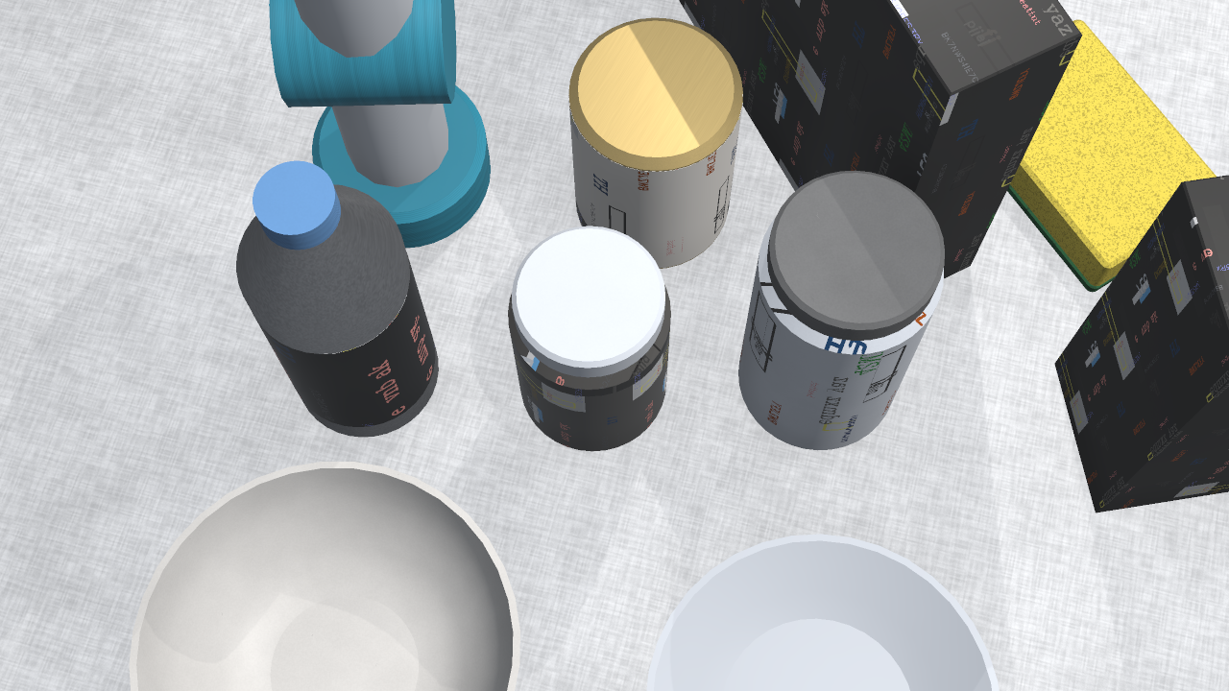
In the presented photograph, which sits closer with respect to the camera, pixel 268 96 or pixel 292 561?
pixel 292 561

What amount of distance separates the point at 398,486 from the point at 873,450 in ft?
0.71

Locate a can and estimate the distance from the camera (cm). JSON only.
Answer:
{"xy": [656, 135], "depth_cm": 68.1}

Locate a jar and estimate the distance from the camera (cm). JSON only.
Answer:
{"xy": [838, 307], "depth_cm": 61.1}

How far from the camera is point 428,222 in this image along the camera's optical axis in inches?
29.88

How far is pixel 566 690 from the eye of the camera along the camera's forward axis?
70.8cm

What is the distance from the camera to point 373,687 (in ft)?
2.31

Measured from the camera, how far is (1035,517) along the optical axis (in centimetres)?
73.4

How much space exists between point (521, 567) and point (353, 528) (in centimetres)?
7.6

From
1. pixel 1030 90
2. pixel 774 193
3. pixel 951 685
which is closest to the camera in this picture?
pixel 1030 90

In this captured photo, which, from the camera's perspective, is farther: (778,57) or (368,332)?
(778,57)

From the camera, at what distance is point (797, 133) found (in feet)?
2.46

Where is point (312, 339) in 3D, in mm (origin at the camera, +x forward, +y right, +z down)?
(634, -117, -2)

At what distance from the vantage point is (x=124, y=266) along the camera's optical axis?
782mm

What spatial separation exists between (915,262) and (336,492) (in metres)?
0.27

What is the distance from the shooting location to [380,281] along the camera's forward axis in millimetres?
632

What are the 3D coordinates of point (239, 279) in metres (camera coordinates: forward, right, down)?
(0.640, -0.147, -0.026)

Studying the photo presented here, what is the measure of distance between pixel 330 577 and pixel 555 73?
0.903 feet

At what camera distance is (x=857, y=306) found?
0.61m
